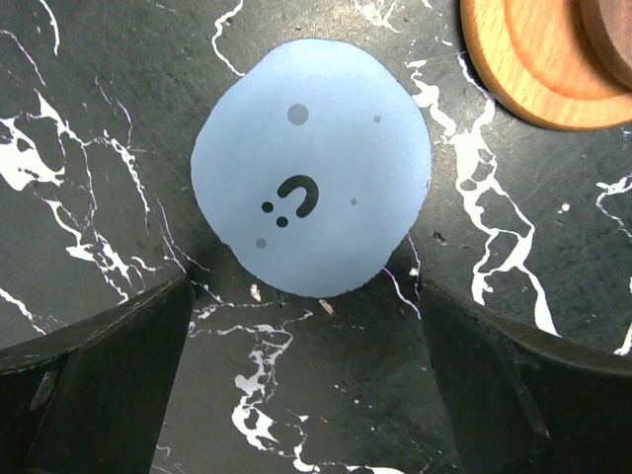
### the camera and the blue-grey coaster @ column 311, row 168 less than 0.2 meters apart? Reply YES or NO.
YES

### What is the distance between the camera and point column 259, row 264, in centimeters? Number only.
14.7

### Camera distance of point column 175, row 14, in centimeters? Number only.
12.1

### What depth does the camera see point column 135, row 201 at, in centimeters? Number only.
13.9

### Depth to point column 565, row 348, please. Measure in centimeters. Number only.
8.3

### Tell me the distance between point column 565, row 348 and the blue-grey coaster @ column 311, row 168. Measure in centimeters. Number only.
9.1

